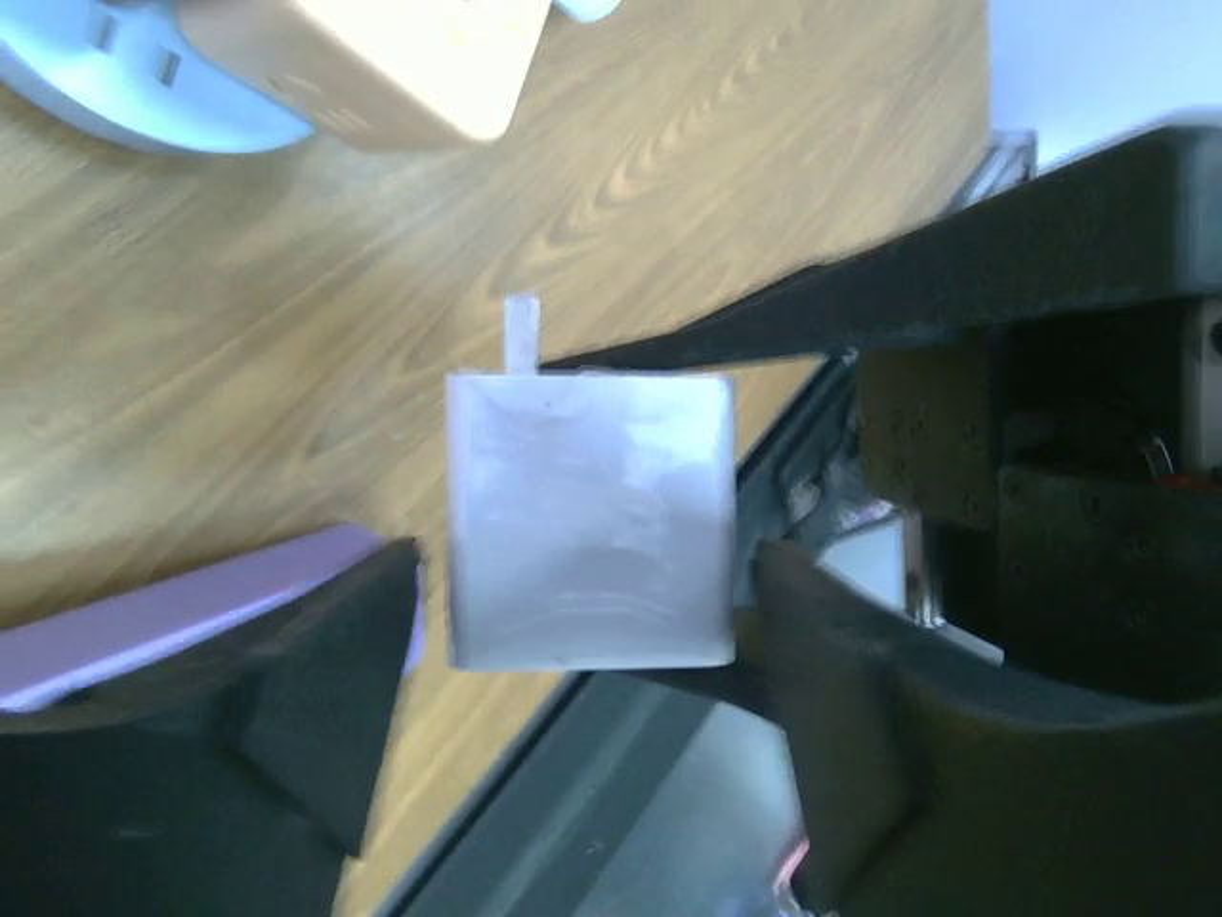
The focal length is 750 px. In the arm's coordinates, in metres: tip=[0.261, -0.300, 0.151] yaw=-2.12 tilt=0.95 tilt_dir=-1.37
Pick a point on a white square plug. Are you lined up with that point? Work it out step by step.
White square plug: pixel (592, 516)
Spot straight below the gripper: (587, 550)
Error right in the image ≈ -0.004 m
Error up in the image ≈ 0.010 m
Image right, in the arm's axes = (cos(yaw), sin(yaw)) = (cos(-2.12), sin(-2.12)) = (-0.522, -0.853)
Image up, in the arm's axes = (-sin(yaw), cos(yaw)) = (0.853, -0.522)
Move = error right × image right + error up × image up = -0.004 × (-0.522, -0.853) + 0.010 × (0.853, -0.522) = (0.011, -0.002) m
New position = tip + move = (0.261, -0.300) + (0.011, -0.002) = (0.272, -0.302) m
Length of the move = √(0.011² + (-0.002)²) = 0.011 m
Lined up (within 0.02 m)? 0.011 < 0.02, so yes
